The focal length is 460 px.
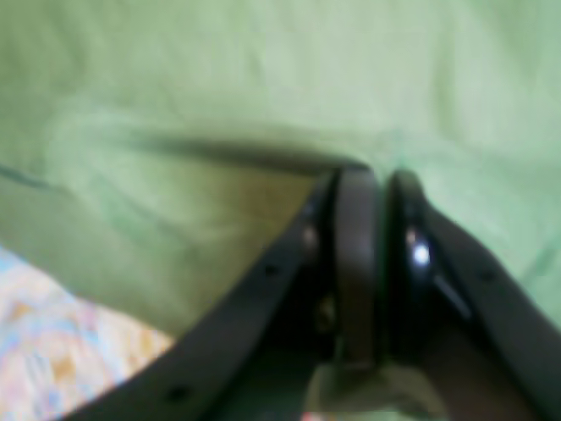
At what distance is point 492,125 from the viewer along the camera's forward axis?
187 millimetres

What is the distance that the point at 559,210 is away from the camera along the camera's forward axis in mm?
182

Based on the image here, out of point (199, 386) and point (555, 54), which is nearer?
point (199, 386)

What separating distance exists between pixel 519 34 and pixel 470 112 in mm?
38

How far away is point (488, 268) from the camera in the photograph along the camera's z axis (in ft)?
0.250

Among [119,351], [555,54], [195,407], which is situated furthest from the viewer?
[119,351]

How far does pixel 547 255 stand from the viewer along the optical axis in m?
0.177

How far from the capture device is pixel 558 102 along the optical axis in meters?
0.184

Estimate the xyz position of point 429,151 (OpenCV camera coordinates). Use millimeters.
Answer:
(63, -25, 190)

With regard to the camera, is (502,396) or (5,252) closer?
(502,396)

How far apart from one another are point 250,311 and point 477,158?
0.149 m

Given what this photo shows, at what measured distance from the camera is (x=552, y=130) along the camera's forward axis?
0.609 ft

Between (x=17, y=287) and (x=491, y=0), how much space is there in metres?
0.280

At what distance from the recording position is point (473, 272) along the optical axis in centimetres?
7.5

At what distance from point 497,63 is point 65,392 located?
0.873 ft

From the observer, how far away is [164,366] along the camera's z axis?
6.5cm

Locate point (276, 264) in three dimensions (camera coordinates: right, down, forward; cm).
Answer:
(0.0, 1.0, 8.7)

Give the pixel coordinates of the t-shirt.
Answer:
(256,33)
